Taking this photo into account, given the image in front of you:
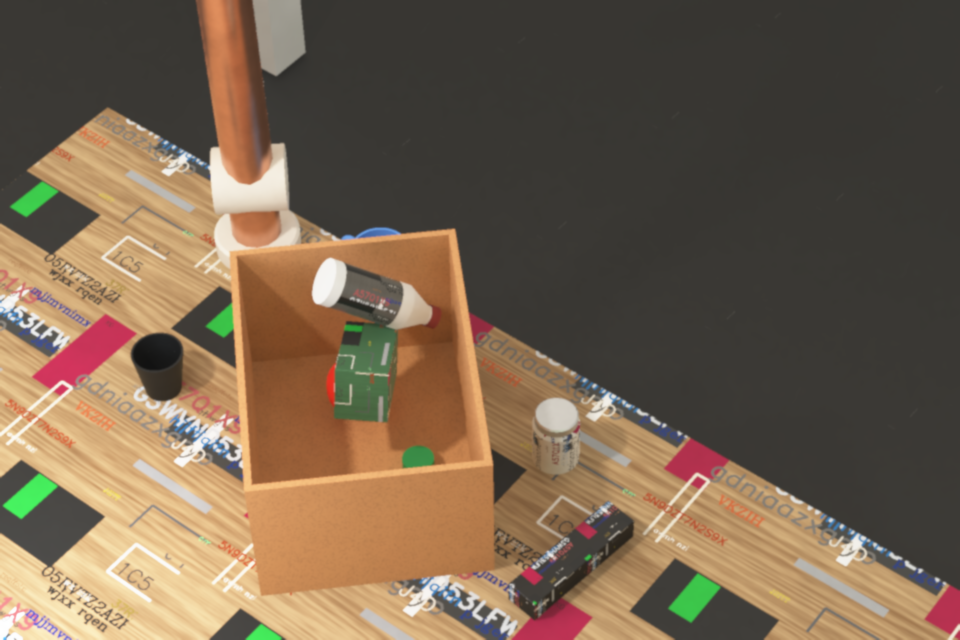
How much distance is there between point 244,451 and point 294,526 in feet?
0.370

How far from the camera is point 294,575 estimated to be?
2.694m

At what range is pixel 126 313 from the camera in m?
3.042

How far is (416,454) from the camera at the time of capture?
2.833 metres

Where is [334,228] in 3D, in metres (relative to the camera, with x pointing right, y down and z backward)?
(-0.286, -0.180, -4.192)

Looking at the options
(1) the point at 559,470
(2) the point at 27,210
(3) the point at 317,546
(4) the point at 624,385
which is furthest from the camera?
(4) the point at 624,385

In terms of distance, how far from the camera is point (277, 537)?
103.53 inches

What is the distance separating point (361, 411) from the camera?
2.749 meters

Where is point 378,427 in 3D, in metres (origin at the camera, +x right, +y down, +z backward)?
(-0.138, 0.146, -2.894)

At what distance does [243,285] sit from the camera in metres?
2.856

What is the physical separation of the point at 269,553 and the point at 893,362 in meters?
1.663

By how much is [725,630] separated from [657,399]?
4.079ft

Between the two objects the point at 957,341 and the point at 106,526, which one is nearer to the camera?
the point at 106,526

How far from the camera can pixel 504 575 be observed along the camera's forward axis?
2734 mm

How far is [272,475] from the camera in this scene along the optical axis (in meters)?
2.842

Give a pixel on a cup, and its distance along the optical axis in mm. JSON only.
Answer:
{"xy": [159, 365], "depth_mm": 2951}

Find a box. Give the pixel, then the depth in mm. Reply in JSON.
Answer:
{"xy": [365, 372], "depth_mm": 2717}

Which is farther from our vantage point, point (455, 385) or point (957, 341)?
point (957, 341)

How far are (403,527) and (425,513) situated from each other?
1.46 inches
